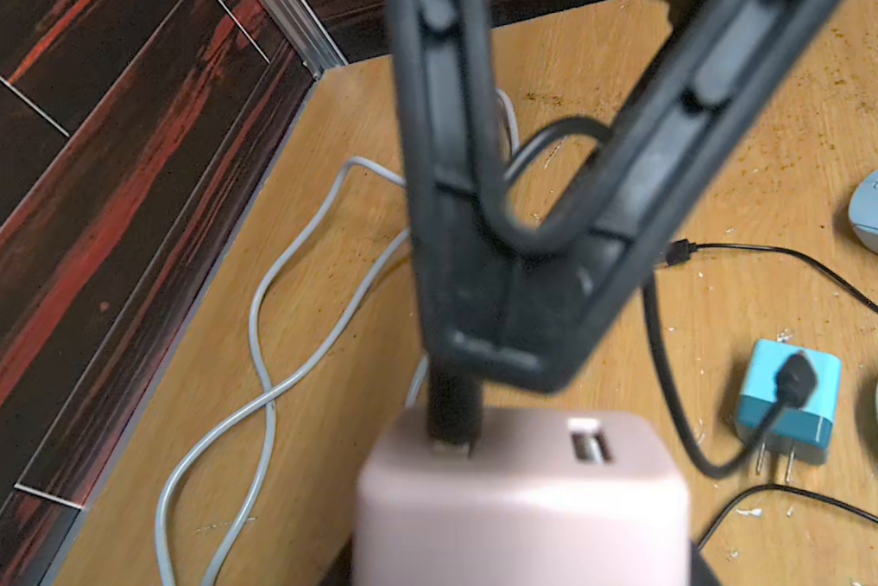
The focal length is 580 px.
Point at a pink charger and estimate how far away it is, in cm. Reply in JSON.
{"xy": [516, 552], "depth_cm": 6.7}
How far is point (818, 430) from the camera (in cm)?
26.1
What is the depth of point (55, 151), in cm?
45.5
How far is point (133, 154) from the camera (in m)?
0.51
